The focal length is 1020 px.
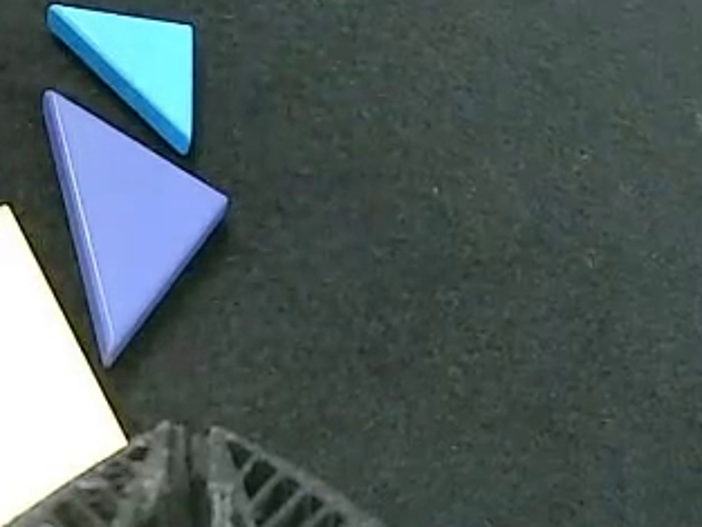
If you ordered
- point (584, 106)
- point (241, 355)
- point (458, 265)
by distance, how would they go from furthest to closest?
point (584, 106), point (458, 265), point (241, 355)

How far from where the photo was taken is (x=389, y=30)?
0.882ft

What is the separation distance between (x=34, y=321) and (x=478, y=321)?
97mm

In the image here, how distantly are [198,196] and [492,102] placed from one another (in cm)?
8.9

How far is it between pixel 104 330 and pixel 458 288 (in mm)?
81

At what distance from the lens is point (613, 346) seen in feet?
0.78

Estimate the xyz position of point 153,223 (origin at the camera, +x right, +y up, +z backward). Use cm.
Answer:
(-4.1, 0.9, -21.1)

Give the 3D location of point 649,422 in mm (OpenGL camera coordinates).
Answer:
(65, -35, -230)

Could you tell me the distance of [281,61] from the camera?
0.823 ft

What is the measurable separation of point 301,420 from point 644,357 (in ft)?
0.28

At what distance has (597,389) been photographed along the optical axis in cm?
23.0

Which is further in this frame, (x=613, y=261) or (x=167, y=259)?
(x=613, y=261)

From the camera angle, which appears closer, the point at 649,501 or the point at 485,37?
the point at 649,501

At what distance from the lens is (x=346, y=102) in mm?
251

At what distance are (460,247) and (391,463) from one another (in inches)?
2.30

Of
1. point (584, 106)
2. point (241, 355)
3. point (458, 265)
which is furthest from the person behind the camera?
point (584, 106)

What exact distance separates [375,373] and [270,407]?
0.082 feet

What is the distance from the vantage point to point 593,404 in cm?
22.7

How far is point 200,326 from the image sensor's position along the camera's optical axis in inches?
8.08

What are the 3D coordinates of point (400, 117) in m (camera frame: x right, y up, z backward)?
(0.012, 0.036, -0.254)

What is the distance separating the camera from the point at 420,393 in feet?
0.70

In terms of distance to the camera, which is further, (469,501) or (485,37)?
(485,37)

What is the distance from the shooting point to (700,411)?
237 millimetres
